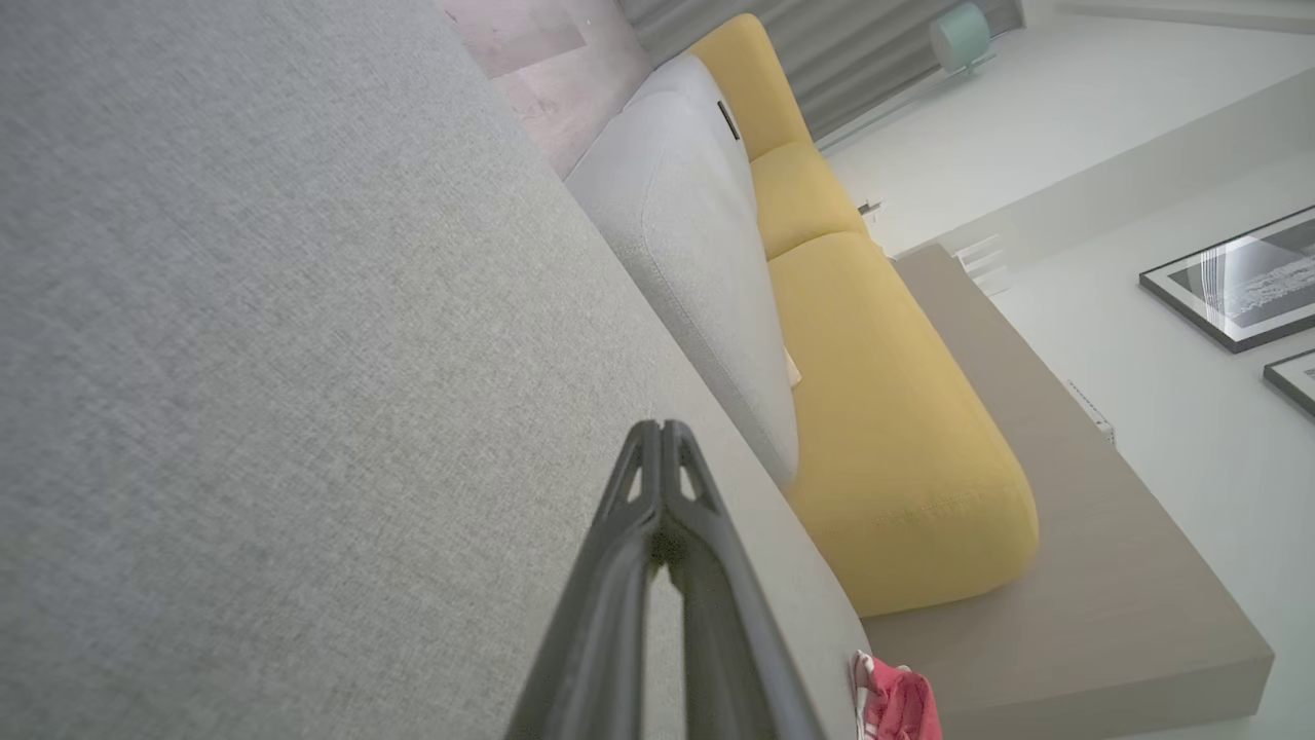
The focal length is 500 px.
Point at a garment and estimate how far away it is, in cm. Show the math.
Pixel: (900, 703)
Opposite edges: (853, 695), (933, 695)
Span in the image = 933 - 853 = 80 px
Real span ≈ 7.2 cm
Distance = focal length × real span / span in the image = 500 × 7.2 / 80 = 45.0 cm
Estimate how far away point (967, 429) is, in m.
0.875
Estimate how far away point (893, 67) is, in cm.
314.8
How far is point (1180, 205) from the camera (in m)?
1.664
